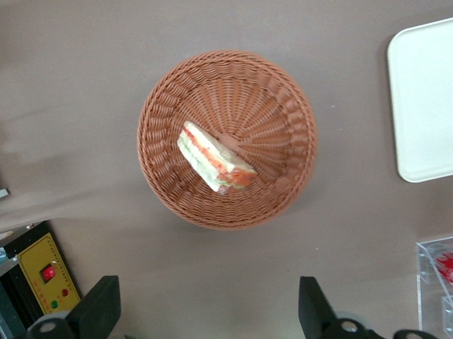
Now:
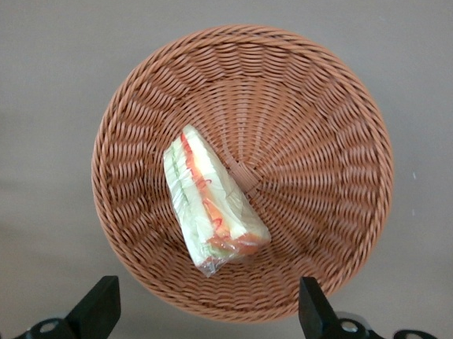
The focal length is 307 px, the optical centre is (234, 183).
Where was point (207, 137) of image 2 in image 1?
[199, 124]
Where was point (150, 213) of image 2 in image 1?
[180, 181]
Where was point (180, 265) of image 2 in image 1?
[209, 206]
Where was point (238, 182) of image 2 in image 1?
[226, 145]
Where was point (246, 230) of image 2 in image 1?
[235, 166]
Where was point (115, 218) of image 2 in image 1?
[162, 188]
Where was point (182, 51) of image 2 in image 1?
[170, 80]
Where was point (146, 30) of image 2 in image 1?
[142, 71]
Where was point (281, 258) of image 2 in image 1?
[268, 183]
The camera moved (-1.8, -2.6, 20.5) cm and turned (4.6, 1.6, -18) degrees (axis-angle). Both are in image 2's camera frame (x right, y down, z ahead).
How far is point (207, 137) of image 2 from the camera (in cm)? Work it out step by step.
Match in image 1: (199, 124)
Lens distortion: small
With the camera's turn undone = (199, 124) rotated by (-4.6, -1.6, 18) degrees = (207, 140)
Shift in y = 140 - 137 = 3 px, too small to triangulate
Depth by eye ≈ 32.7 cm
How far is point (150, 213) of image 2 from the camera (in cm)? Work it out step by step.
Match in image 1: (180, 181)
Lens distortion: small
With the camera's turn undone = (180, 181) rotated by (-4.6, -1.6, 18) degrees = (171, 187)
Shift in y = 187 - 213 = -26 px
Pixels from centre = 187 - 183 = 4 px
Depth = (focal length * move down - pixels from centre * move ahead) / shift = (307 * (-2.6) - 4 * 20.5) / (-26) = (-798.2 - 82) / (-26) = -880.2 / (-26) = 33.9 cm
